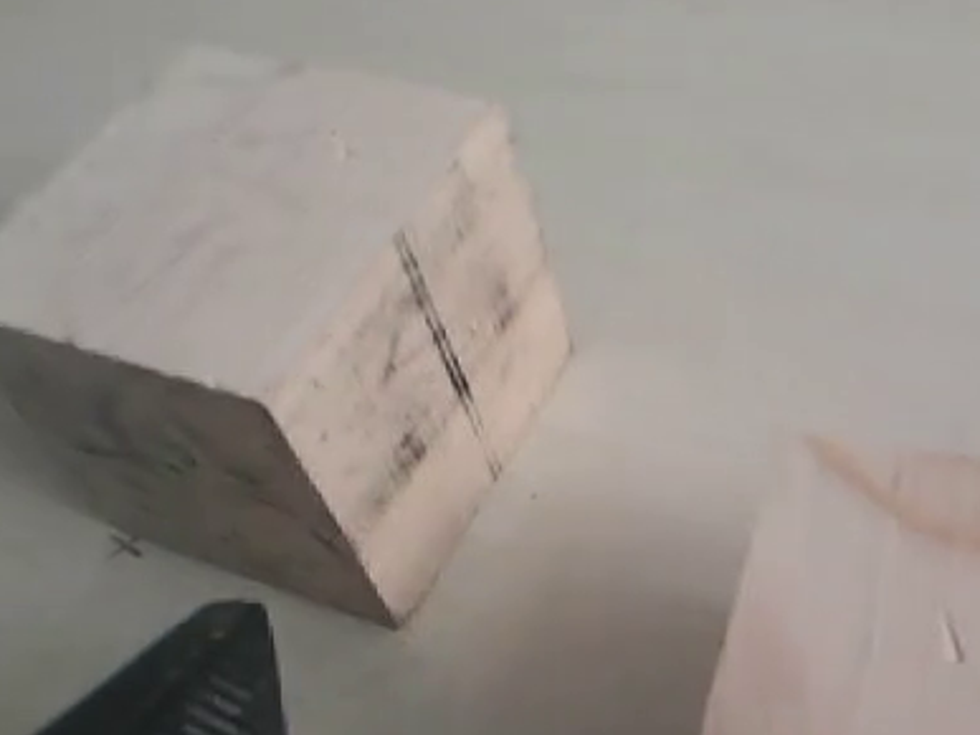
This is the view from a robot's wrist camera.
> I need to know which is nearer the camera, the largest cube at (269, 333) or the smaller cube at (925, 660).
the smaller cube
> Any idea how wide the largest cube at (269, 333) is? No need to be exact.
approximately 5 inches
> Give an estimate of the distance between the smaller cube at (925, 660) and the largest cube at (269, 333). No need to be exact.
approximately 5 inches
